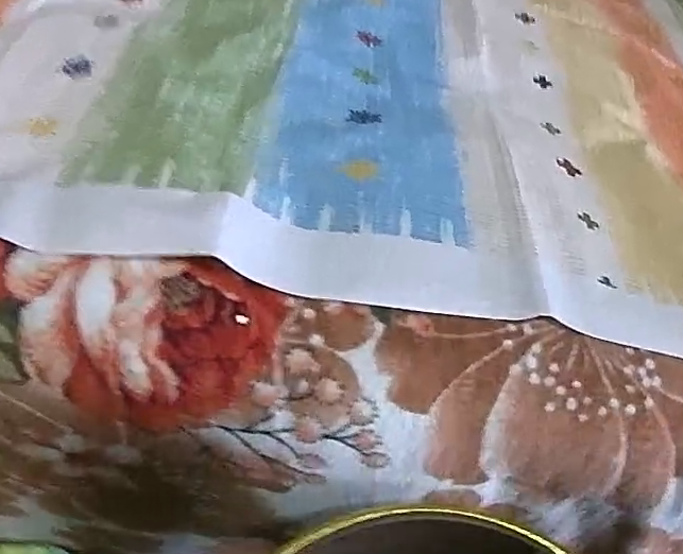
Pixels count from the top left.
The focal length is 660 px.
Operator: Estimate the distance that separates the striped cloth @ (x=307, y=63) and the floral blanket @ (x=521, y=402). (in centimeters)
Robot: 27.4 cm
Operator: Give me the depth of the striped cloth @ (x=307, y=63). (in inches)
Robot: 17.2 in
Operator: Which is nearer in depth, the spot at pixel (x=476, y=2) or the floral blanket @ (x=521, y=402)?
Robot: The floral blanket @ (x=521, y=402)
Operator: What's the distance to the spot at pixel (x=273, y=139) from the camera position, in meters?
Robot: 0.370 m
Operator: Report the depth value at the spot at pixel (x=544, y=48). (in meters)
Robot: 0.554 m
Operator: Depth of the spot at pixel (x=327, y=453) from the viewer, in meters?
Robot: 0.297 m
